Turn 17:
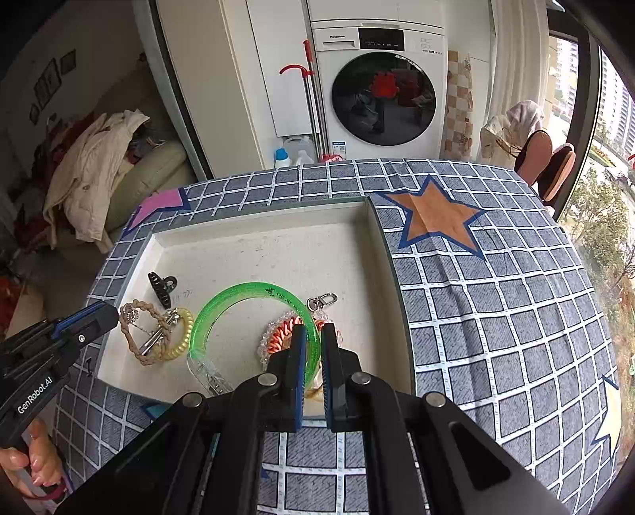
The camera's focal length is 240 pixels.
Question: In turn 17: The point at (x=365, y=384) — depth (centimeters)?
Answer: 7.5

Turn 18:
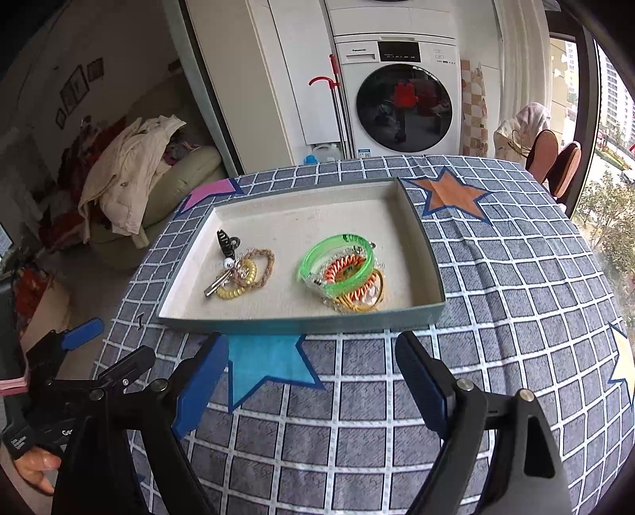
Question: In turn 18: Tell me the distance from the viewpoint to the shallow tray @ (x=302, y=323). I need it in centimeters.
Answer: 20.0

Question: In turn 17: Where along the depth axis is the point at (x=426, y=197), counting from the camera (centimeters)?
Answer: 29.4

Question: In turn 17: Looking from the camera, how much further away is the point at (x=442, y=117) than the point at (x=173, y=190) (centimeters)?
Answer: 48.4

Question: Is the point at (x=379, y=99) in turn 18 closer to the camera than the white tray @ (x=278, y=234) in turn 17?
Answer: no

